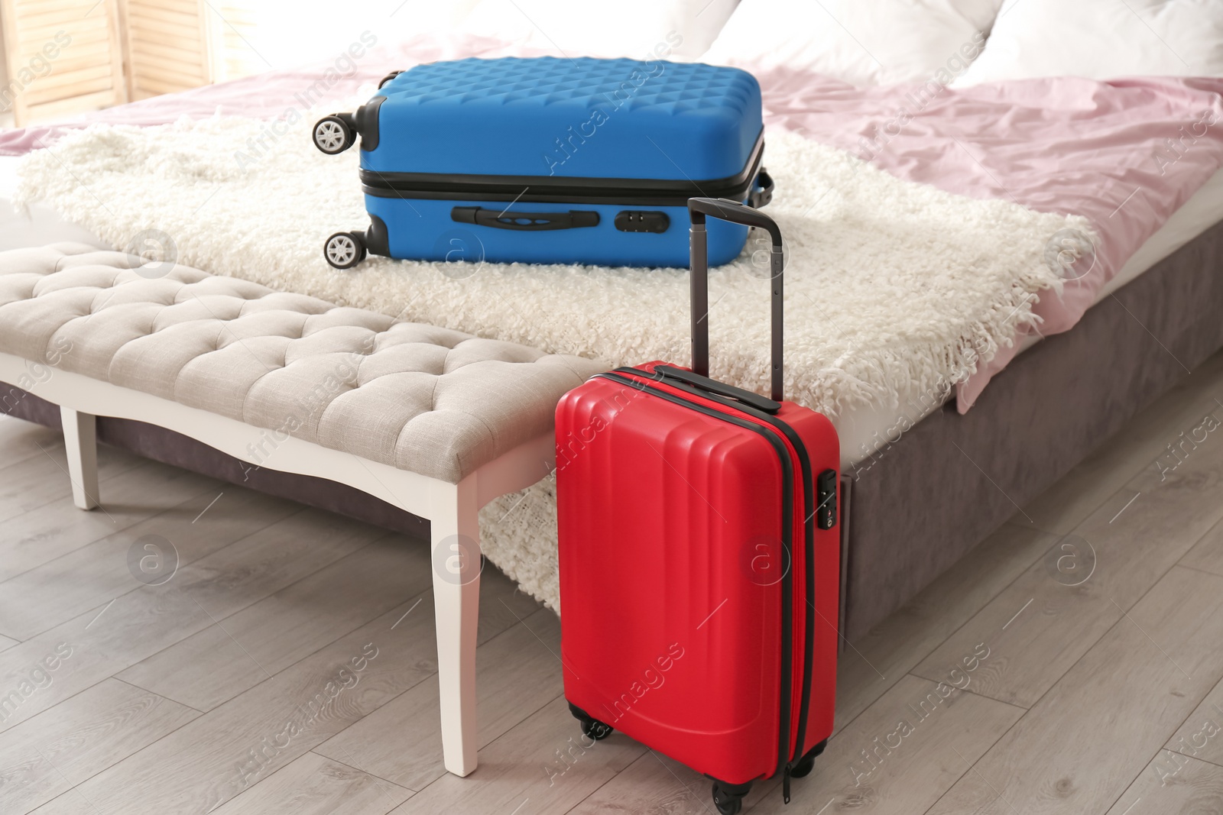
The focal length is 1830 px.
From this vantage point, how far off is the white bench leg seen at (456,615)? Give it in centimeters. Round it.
229 centimeters.
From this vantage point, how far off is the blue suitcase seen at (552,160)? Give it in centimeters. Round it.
263 centimeters.
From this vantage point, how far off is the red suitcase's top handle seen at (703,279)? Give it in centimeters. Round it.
231 centimeters.
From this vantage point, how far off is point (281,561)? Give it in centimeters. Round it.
286 centimeters.
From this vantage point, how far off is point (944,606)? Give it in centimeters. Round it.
274 centimeters.
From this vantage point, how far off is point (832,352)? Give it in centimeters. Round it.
241 centimeters.
